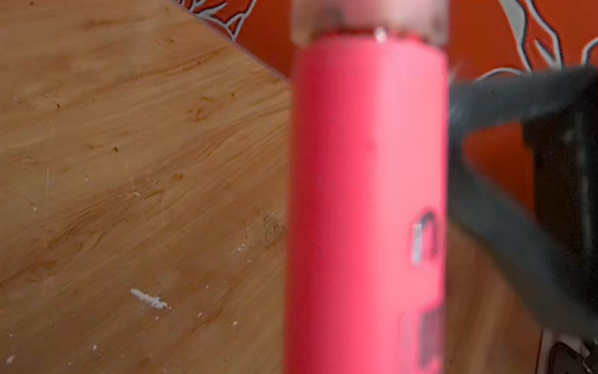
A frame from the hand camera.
Depth check: is the spot at [259, 42] in front of the spot at [156, 346] from the camera's point of view?
Nope.
camera distance: the spot at [206, 366] less than the spot at [220, 30]?
Yep.
I'm wondering how far the spot at [259, 42] is from the spot at [596, 295]. Report lengths in cm. Number only.
74.9
How far are the spot at [516, 241] and the spot at [220, 30] from each other (cm)? Number only.
80.1
How far into the scene is the spot at [525, 243], counting from the camera (cm)? Number only.
10.6
Find the distance between the spot at [596, 295] and the camera. Report lengths in cm. Number only.
11.8
How far is the spot at [156, 346] to the spot at [206, 366] (cm)? Number only.
3.6
Find the distance between the spot at [516, 241] and the camera. Report lengths in cm. Number only.
10.4
